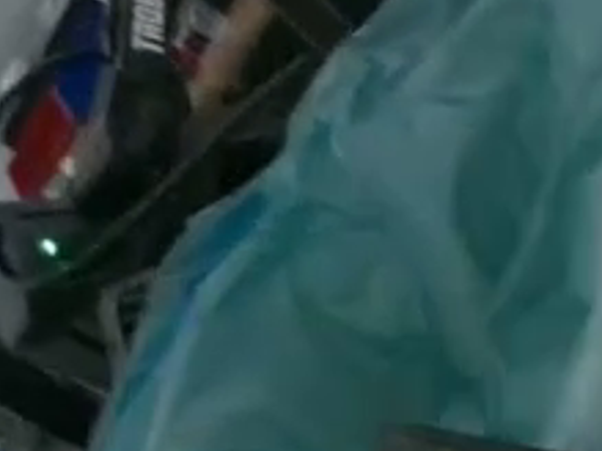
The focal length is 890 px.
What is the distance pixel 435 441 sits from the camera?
10.1 cm

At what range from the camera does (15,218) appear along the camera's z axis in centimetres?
45.1

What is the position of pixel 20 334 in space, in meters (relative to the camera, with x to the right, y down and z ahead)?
(-0.140, 0.054, 0.427)

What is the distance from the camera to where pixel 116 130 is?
488 mm

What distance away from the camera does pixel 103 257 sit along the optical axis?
43.1cm

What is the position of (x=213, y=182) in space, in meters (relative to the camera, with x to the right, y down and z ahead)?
(-0.044, -0.020, 0.433)

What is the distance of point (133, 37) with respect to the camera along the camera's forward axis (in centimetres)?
56.2

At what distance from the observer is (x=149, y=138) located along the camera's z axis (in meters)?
0.48

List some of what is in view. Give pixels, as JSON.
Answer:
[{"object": "bag", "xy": [584, 218]}]

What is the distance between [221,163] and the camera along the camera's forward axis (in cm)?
43.0

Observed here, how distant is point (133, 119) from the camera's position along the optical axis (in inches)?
19.36
